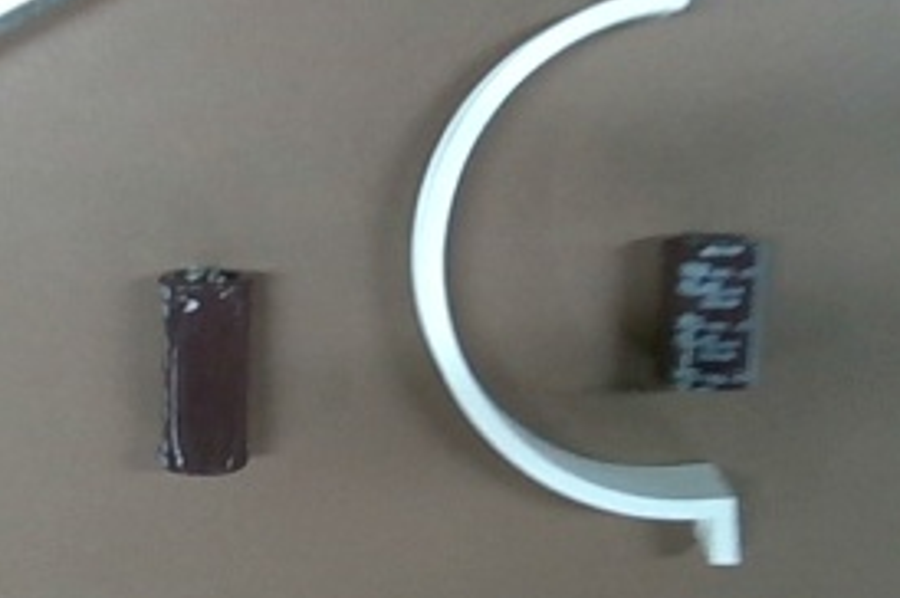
Physically, the brown electrolytic capacitor near (205,300) is about 2.6 in in length.
The actual distance between the brown electrolytic capacitor near (205,300) and the white curved bracket near (688,491) is close to 6.5 in.
The width across the brown electrolytic capacitor near (205,300) works out to 1.0 in.
